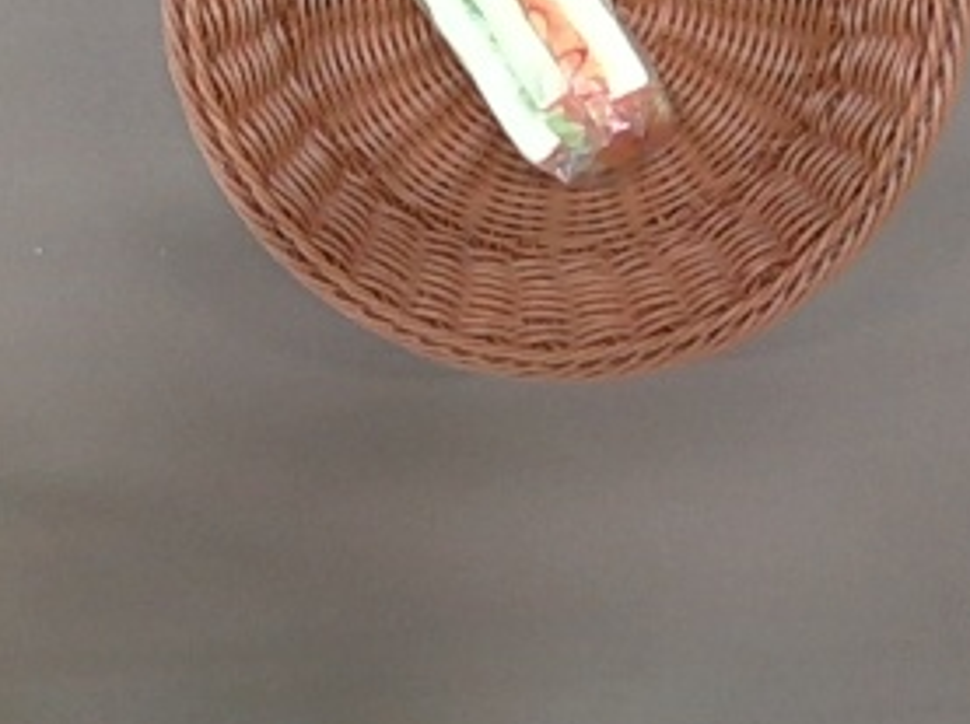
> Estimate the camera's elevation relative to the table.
0.558 m.
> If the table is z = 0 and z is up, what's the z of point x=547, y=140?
0.127 m.
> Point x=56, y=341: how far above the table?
0.000 m.
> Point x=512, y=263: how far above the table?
0.017 m.
